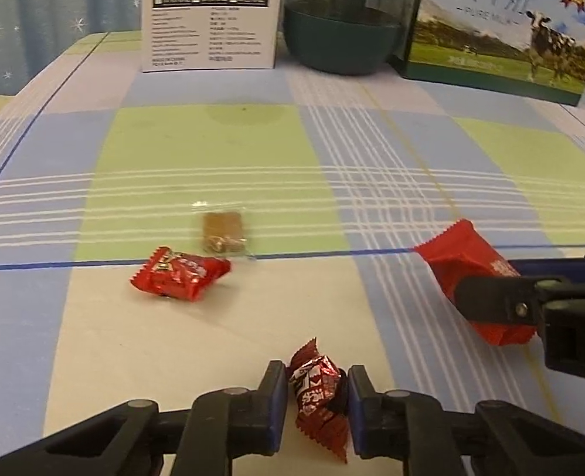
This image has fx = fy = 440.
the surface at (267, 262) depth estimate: 221 millimetres.
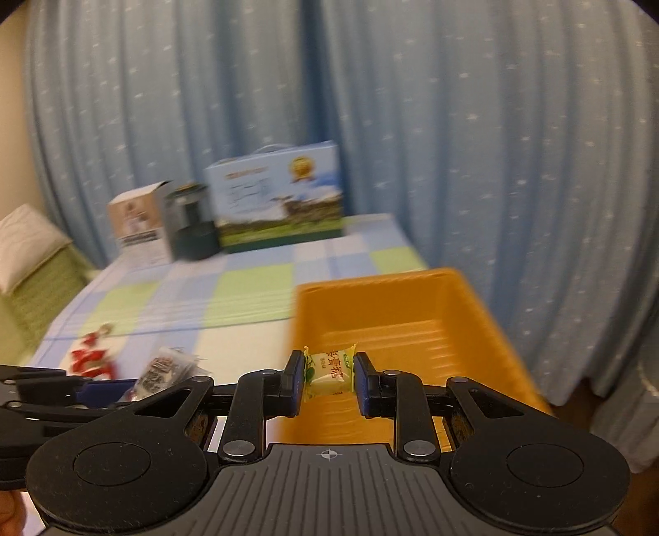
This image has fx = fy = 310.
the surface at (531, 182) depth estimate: 706 millimetres.
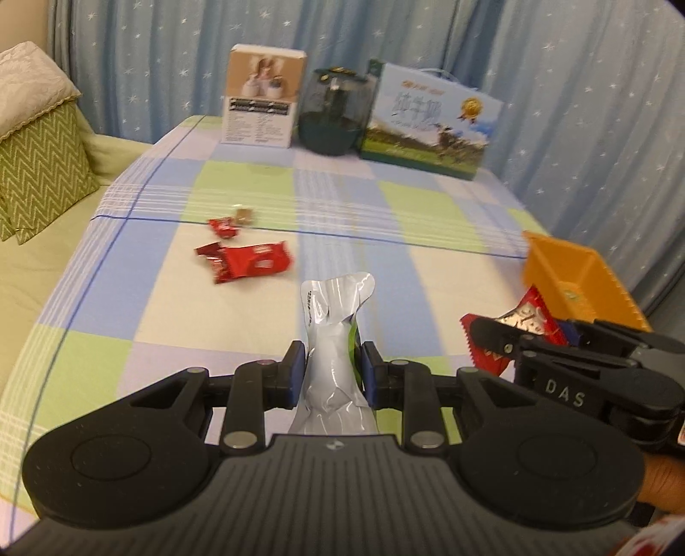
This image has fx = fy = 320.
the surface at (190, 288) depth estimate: 293 millimetres.
